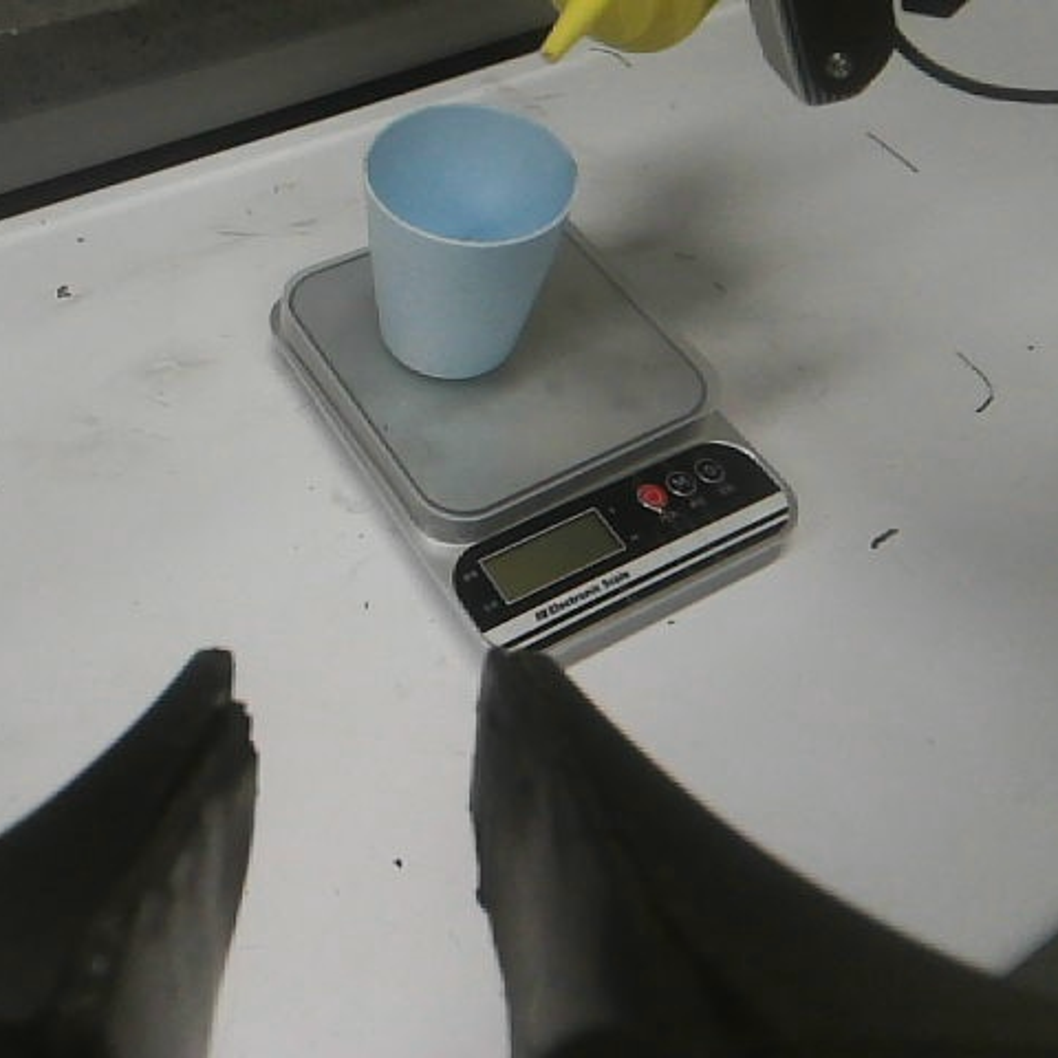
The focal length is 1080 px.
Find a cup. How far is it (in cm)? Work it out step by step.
Pixel: (470, 186)
Endpoints: (471, 106), (471, 375)
Apparent size = 375 − 106 = 269 px
Physical size ≈ 10.0 cm
Distance from the camera = focal length × physical size ÷ apparent size = 1080 × 10.0 ÷ 269 = 40.1 cm
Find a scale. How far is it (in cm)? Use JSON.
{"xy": [574, 490], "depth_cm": 42.0}
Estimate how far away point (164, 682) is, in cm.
39.4
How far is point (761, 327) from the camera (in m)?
0.512
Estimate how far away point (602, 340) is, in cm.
45.3
